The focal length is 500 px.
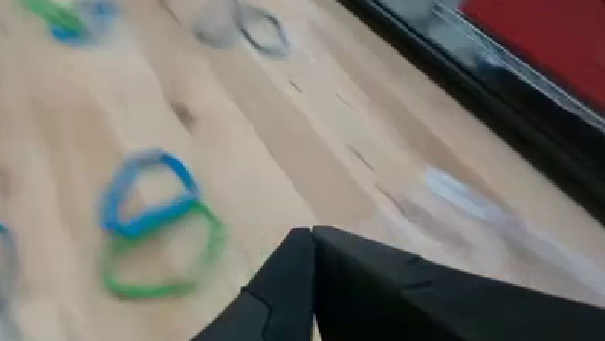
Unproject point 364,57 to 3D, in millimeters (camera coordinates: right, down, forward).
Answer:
(54, -100, 440)

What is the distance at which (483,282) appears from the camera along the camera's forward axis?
0.07 meters

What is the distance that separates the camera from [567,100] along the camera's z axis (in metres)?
1.19

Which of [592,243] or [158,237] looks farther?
[592,243]

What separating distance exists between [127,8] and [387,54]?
23.5 centimetres

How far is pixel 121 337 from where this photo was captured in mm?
211

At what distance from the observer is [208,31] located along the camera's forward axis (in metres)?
0.42

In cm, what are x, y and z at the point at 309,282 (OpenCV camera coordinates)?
(0.1, 1.8, 7.9)

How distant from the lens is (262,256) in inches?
10.20

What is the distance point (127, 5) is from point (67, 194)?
0.760ft

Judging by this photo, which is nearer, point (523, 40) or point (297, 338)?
point (297, 338)

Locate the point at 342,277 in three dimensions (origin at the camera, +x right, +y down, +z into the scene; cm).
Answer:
(0.6, 1.8, 8.2)

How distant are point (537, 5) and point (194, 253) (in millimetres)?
1288

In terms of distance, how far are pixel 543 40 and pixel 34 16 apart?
1.20m

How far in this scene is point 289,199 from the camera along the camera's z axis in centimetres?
29.4

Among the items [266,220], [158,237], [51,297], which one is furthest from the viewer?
[266,220]

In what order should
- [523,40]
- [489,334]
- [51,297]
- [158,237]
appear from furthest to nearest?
1. [523,40]
2. [158,237]
3. [51,297]
4. [489,334]

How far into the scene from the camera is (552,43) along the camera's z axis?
4.048 feet

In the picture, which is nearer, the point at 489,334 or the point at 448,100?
the point at 489,334

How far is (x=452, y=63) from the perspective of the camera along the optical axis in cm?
43.2

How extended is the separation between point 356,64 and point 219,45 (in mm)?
118

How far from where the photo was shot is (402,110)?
1.282 feet
